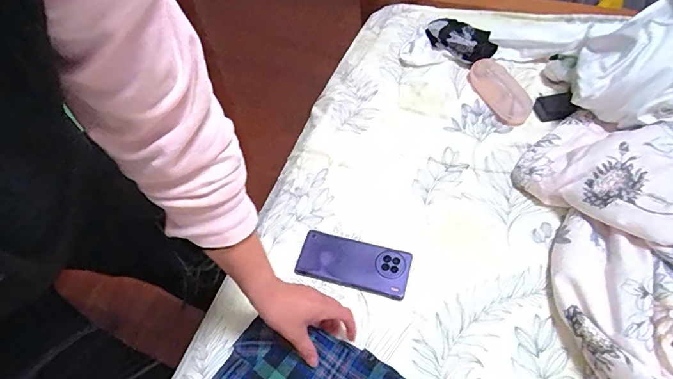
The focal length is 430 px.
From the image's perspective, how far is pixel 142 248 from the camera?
1.940 feet

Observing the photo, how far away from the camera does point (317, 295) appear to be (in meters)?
0.543

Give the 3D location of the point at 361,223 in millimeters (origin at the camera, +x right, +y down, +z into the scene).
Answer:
(40, 55, 695)

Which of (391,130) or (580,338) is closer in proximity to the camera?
(580,338)

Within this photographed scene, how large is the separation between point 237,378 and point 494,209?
0.461 m

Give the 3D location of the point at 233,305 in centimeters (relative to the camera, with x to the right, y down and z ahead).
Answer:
(-15.4, 17.2, 64.1)

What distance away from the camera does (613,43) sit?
77.0 centimetres

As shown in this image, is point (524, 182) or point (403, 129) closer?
point (524, 182)

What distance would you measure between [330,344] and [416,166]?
1.149ft

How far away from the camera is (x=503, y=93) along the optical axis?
32.48 inches

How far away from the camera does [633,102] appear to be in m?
0.716

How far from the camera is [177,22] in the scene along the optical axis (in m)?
0.318

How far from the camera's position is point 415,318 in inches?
23.92

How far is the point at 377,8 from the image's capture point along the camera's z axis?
3.682 feet

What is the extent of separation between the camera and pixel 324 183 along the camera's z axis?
29.25 inches

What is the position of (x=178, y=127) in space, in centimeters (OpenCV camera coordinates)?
(-12.5, -4.9, 34.0)

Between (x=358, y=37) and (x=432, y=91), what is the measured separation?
297mm

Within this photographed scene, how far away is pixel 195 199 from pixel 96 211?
0.785 feet

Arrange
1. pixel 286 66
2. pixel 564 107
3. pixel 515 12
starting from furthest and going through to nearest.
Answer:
pixel 286 66
pixel 515 12
pixel 564 107

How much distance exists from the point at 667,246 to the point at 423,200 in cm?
33.4

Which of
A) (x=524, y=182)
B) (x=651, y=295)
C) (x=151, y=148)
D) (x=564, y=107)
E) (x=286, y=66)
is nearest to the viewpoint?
(x=151, y=148)

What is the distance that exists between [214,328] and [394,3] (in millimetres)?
887
